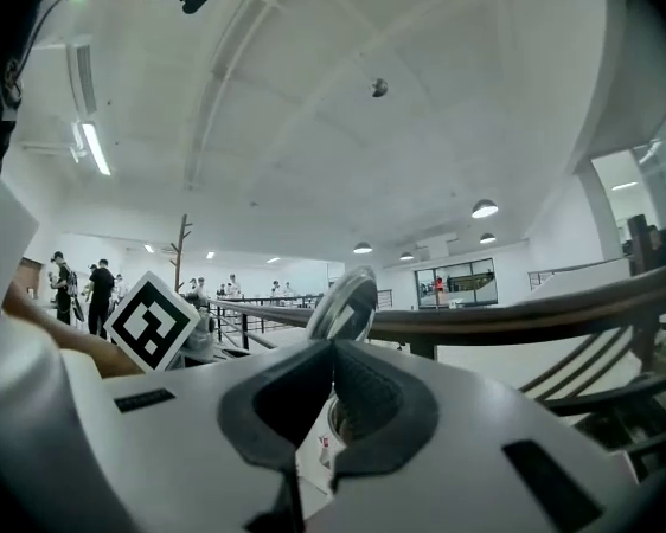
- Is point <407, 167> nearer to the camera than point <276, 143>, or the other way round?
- point <276, 143>
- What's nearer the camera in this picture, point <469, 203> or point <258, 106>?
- point <258, 106>
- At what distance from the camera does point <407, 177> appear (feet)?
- 11.0 ft
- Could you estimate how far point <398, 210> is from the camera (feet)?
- 14.8 ft
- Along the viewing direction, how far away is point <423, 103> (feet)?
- 6.1 ft
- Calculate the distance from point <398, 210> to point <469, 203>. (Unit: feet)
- 6.4 ft
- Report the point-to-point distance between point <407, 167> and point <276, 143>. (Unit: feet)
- 8.3 ft
